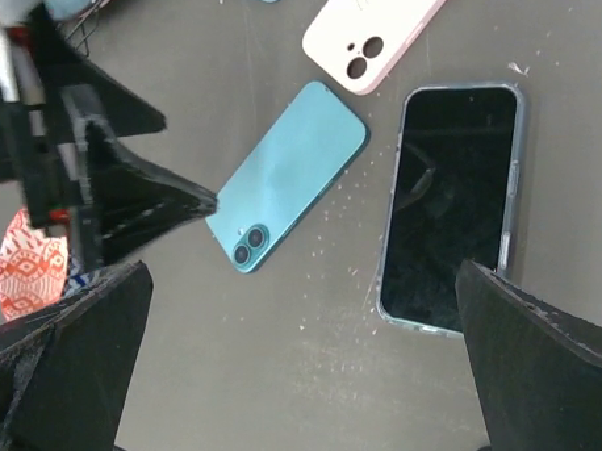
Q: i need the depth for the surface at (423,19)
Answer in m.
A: 0.331 m
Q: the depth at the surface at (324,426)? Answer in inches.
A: 13.8 in
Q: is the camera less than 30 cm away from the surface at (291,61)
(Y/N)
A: N
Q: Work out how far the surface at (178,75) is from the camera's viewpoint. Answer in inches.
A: 18.6 in
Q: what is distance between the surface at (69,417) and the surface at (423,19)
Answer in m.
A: 0.314 m
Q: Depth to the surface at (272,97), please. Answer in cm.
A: 40.6 cm
